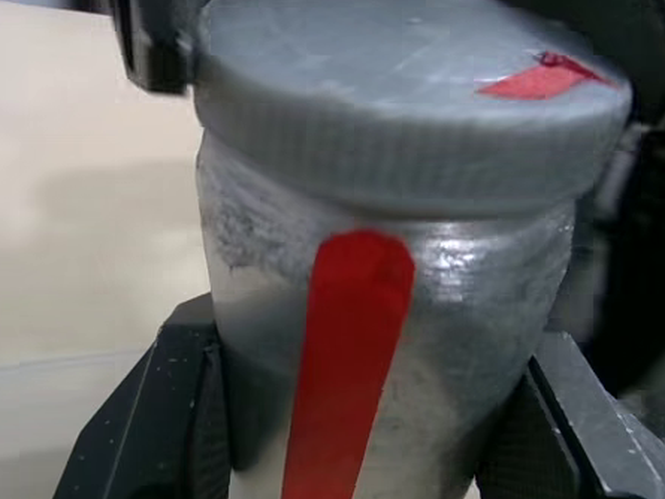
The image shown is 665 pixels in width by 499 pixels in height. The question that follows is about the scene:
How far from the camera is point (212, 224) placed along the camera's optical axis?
0.06 meters

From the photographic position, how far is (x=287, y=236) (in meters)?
0.06

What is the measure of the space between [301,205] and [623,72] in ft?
0.13

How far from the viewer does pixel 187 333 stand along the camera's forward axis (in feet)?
0.24

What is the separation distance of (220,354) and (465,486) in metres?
0.04

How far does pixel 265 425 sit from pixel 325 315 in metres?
0.02

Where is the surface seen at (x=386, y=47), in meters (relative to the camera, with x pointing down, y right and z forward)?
(-0.021, 0.006, 0.062)

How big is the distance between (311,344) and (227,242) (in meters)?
0.01

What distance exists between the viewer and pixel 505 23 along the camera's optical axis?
7.0cm

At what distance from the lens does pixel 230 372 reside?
0.234ft

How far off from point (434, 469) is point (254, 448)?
0.074ft

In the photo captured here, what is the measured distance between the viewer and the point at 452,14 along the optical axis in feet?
0.23

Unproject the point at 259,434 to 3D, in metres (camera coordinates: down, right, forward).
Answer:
(0.023, -0.009, 0.071)

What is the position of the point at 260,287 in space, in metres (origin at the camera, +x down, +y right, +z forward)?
(0.004, -0.007, 0.061)

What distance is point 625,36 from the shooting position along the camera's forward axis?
0.224 ft

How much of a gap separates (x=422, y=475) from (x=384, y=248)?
0.106 feet

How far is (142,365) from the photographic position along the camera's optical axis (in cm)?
6.8

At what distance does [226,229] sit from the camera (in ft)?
0.20
